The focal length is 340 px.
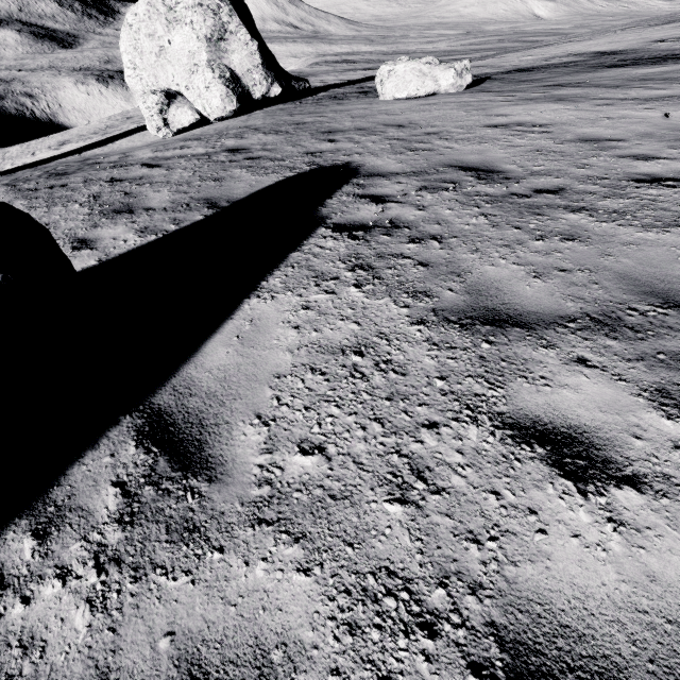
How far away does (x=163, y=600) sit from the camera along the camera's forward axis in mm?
1577

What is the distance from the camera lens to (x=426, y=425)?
2094mm

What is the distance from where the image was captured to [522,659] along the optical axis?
132 cm

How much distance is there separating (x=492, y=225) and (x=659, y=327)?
2.01m

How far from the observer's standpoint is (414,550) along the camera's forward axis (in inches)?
63.8

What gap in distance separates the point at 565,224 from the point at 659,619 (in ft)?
12.1

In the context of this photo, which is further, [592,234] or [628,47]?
[628,47]

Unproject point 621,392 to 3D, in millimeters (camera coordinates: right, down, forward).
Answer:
(1752, 328, 2119)

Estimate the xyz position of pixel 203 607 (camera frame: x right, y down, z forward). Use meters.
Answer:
(-0.62, 1.21, 1.54)

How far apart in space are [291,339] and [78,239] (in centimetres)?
409

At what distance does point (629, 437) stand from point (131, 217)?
21.0ft

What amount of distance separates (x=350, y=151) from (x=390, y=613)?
7644 millimetres

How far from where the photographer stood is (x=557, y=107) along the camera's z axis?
8211mm

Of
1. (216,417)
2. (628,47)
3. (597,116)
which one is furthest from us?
(628,47)

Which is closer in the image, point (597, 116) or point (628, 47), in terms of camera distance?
point (597, 116)

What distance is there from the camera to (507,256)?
3.44 meters

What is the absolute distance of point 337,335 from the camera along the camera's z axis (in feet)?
9.08

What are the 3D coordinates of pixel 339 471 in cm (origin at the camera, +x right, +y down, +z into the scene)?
(0, 75, 194)

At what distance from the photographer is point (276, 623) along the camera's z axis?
4.85ft

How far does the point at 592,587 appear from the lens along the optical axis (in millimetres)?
1456

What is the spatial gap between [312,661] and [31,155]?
4555cm

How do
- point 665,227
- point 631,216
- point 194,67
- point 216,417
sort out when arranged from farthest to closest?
point 194,67 → point 631,216 → point 665,227 → point 216,417

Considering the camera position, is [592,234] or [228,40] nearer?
[592,234]
